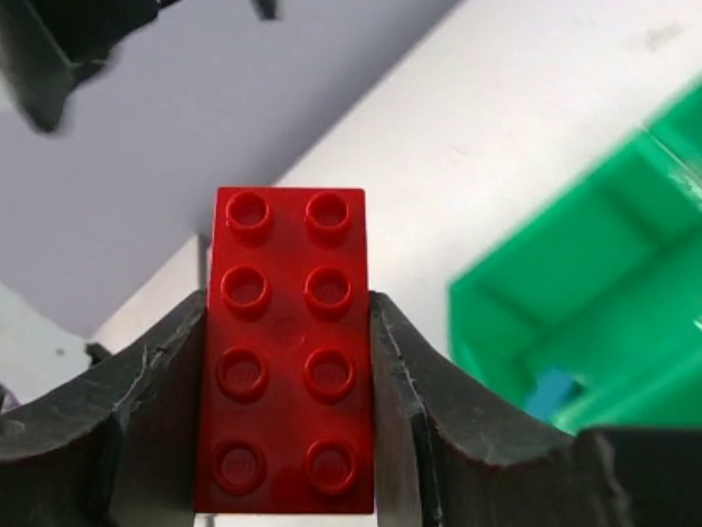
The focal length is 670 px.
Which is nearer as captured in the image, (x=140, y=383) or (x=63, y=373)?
(x=140, y=383)

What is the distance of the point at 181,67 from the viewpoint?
74.3 cm

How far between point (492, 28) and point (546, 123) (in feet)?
0.533

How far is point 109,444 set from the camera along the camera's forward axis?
0.236 ft

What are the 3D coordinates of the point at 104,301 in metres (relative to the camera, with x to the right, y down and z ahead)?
(-0.362, 0.056, 0.965)

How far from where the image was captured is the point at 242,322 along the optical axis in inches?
5.07

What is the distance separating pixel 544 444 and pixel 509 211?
0.462 m

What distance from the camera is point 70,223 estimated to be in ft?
2.826

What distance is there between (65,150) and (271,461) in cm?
76.7

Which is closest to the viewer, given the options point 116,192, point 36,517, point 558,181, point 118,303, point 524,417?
point 36,517

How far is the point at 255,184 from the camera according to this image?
86.3 centimetres

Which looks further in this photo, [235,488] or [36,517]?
[235,488]

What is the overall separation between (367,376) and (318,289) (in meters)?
0.020

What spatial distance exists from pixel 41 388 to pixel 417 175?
0.388m

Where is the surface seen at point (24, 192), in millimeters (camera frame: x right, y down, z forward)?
(-413, -89, 817)

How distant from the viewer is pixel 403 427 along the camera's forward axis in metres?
0.077

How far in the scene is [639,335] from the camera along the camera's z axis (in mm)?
396

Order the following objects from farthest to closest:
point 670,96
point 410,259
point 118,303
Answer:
point 118,303 → point 410,259 → point 670,96

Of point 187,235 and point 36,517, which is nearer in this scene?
point 36,517

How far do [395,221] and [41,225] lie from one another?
51.0 centimetres

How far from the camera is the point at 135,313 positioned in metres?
0.926

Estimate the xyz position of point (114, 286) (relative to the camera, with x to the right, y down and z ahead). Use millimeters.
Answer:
(-340, 33, 947)

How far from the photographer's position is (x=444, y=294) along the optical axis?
20.70 inches
